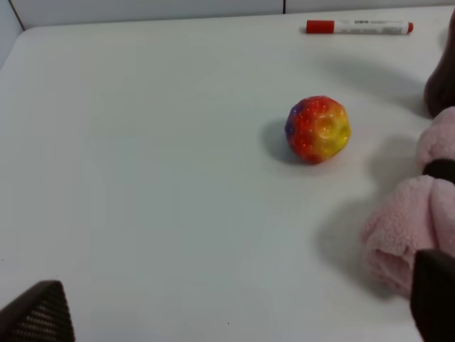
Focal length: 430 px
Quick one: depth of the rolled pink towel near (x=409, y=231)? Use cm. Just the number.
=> 34.5
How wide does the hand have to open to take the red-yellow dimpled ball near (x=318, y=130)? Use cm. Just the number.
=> 6.4
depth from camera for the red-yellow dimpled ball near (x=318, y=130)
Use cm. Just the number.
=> 42.9
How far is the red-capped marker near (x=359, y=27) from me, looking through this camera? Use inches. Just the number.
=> 24.1
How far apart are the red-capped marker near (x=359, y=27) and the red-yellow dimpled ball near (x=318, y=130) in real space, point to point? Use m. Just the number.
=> 0.261
